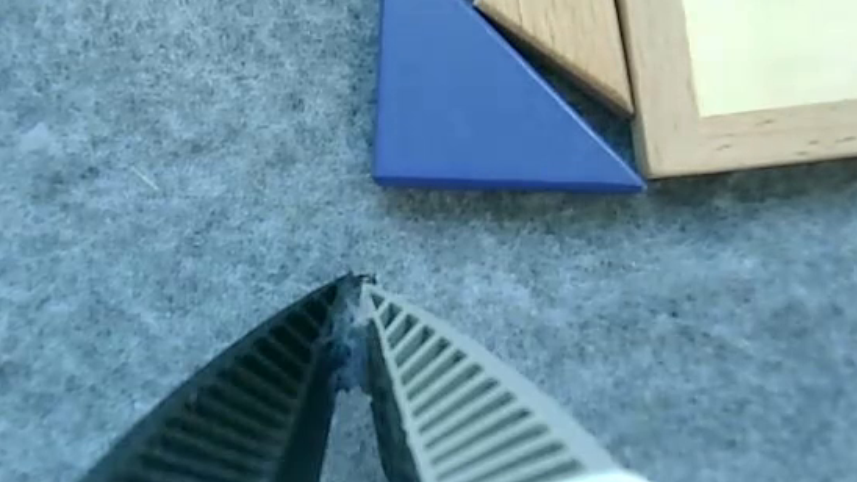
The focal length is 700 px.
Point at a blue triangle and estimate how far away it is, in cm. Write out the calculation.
Position in the image: (466, 108)
Endpoints: (388, 184), (519, 54)
Size in pixels = √((519 − 388)² + (184 − 54)²) = 185 px
Real size ≈ 3.1 cm
Depth = focal length × real size ÷ size in pixels = 700 × 3.1 ÷ 185 = 11.7 cm
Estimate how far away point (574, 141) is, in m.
0.119
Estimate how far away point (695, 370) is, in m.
0.125
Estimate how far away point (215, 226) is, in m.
0.133
